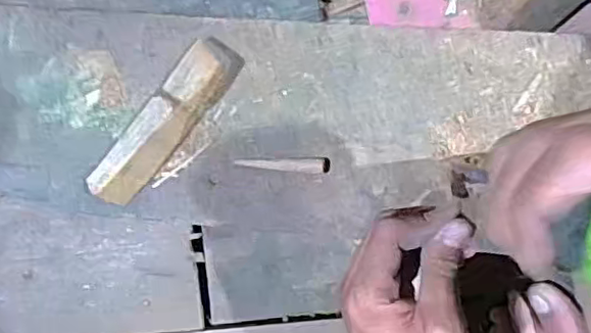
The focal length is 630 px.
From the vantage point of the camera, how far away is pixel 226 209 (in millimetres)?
433

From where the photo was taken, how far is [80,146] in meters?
0.441

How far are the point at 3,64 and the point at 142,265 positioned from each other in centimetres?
19.1

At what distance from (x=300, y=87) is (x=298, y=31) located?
0.037 metres

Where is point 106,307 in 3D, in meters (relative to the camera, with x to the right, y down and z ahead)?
(-0.157, 0.118, 0.522)

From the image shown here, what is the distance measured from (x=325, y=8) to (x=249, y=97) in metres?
0.149

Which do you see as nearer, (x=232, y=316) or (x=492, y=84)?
(x=492, y=84)

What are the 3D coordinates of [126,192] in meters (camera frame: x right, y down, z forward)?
(-0.116, 0.018, 0.430)

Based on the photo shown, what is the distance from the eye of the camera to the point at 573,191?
0.166 metres

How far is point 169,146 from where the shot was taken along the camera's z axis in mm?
424

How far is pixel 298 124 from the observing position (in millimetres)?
422

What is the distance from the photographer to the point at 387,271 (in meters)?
0.319

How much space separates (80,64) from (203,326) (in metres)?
0.232

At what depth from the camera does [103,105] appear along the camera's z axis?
0.441 meters

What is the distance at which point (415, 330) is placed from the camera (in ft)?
1.039

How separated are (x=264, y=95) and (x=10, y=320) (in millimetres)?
307

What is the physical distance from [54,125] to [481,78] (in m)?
0.293

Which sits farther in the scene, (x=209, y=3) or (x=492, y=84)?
(x=209, y=3)

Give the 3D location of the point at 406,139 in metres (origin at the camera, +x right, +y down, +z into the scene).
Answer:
(0.073, -0.018, 0.414)

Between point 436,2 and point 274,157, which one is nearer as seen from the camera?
point 274,157

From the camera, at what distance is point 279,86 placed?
423mm
